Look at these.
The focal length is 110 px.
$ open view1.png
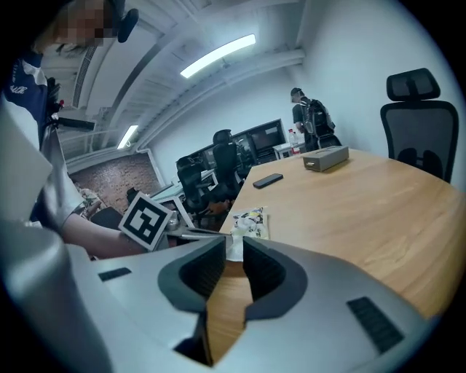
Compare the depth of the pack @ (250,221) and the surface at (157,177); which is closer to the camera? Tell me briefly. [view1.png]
the pack @ (250,221)
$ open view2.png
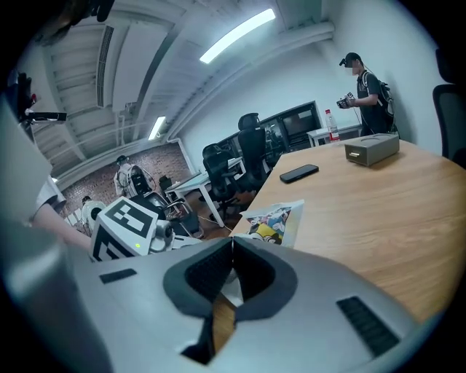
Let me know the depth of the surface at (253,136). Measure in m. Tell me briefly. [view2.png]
I'd say 1.07 m.
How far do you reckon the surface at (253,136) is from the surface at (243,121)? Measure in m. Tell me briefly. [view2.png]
That's roughly 0.18 m.
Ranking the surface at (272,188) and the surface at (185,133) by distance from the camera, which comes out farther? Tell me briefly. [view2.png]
The surface at (185,133) is the more distant one.
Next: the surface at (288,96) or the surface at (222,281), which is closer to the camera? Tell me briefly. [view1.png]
That would be the surface at (222,281).
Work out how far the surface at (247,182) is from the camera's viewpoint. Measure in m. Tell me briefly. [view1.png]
I'd estimate 0.66 m.
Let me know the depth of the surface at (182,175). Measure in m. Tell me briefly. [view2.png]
Close to 4.43 m.
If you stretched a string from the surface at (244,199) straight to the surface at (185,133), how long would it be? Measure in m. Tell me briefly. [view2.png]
Around 3.74 m, point to point.
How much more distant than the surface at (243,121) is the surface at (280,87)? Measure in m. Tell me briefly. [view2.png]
0.87 m, approximately.
